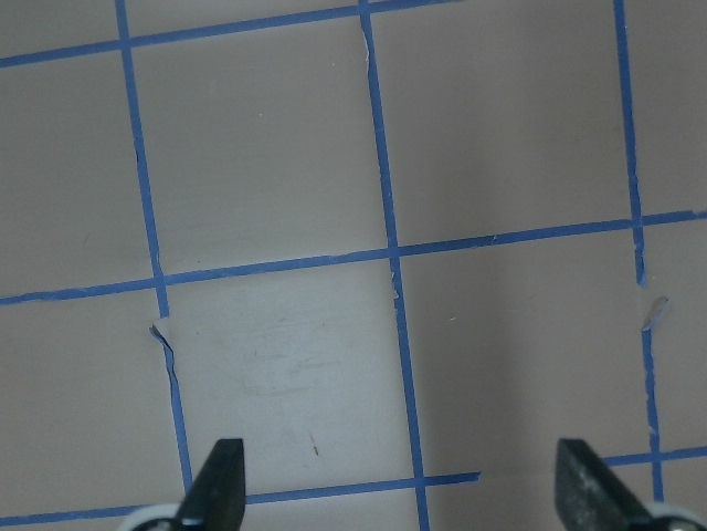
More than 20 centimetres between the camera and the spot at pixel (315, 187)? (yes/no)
yes

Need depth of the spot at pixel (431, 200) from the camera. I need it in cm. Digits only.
50.8

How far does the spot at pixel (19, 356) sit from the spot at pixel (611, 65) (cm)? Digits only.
66.7

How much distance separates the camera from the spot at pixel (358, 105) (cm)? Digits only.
50.3

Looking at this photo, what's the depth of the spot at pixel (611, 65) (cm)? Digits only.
49.2

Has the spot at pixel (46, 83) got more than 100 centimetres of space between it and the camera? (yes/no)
no

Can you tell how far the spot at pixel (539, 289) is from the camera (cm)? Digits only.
51.1

